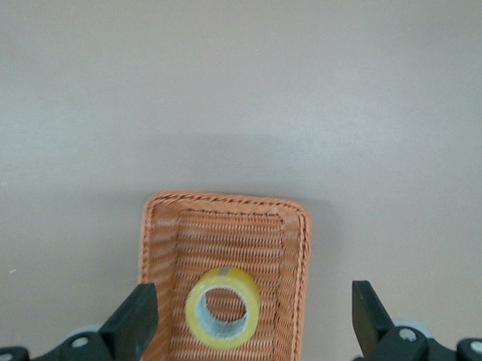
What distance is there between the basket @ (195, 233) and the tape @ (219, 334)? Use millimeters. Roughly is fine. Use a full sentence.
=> The tape @ (219, 334) lies at a distance from the basket @ (195, 233) of about 159 mm.
